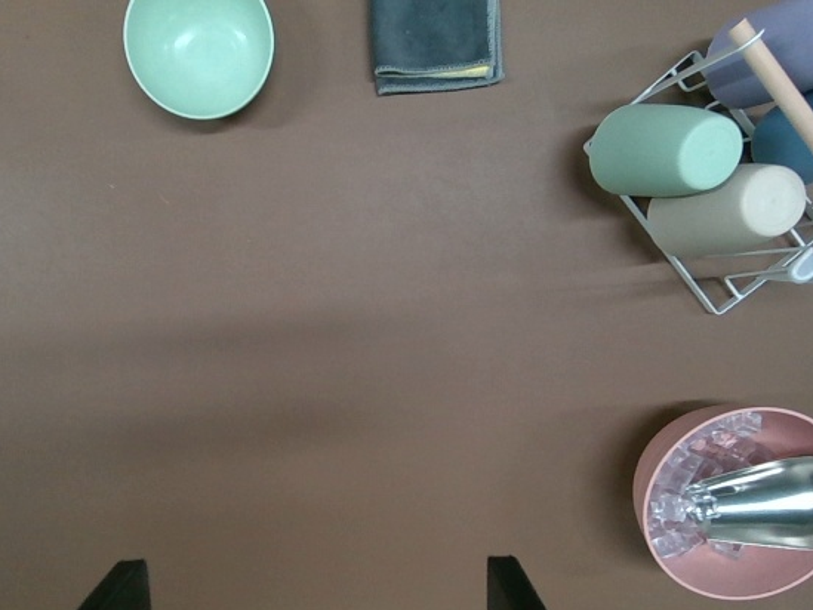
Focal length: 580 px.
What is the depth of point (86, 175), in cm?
58.9
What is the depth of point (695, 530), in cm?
58.8
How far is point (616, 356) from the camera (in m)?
0.61
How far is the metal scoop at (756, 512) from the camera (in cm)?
57.3
